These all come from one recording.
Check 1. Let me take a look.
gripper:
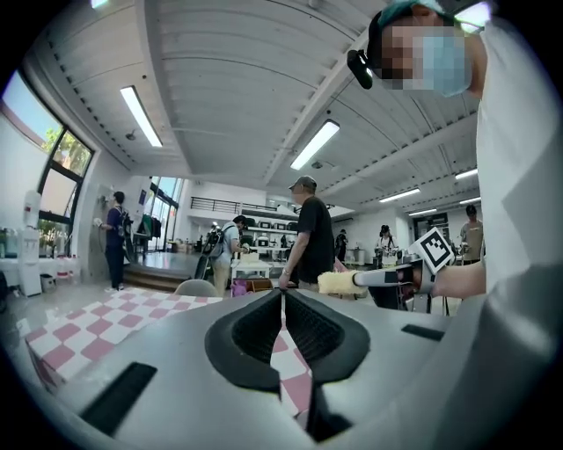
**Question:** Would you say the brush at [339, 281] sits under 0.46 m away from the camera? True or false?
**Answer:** True

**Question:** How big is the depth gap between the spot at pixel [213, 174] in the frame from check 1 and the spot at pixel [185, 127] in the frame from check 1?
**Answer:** Around 1.45 m

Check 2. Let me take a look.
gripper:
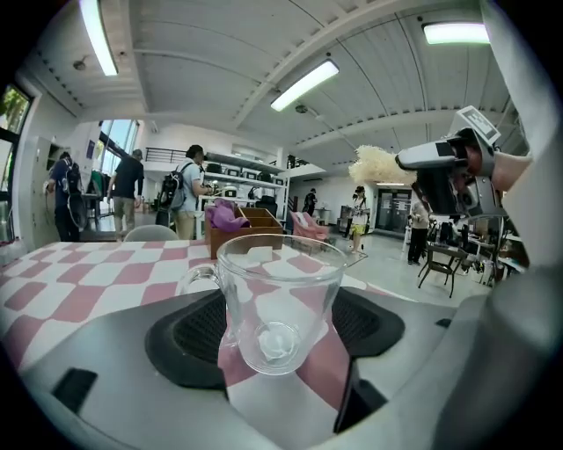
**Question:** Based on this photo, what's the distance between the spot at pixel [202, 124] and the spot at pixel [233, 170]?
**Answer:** Around 1.39 m

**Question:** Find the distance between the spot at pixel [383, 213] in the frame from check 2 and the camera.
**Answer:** Around 5.67 m

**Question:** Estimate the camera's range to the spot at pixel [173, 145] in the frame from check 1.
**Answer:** Around 2.05 m

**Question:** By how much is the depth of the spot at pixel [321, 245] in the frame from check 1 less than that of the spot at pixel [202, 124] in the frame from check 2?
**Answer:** 1.30 m

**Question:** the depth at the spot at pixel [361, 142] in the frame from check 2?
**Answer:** Around 2.90 m

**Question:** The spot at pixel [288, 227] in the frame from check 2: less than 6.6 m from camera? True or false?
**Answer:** True

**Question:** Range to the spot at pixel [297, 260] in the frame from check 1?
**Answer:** Around 0.95 m

